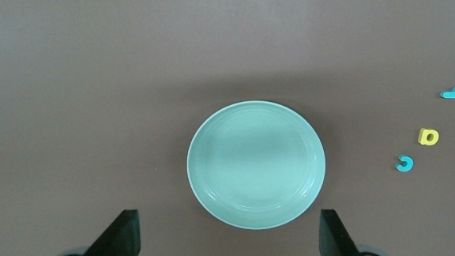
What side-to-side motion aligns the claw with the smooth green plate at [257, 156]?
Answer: 21 mm right
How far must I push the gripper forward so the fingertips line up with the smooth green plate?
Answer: 288 mm
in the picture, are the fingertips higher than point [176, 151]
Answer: no
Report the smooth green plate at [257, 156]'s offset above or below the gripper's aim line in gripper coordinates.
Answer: 45 mm down
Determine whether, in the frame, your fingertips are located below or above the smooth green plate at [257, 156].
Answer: below
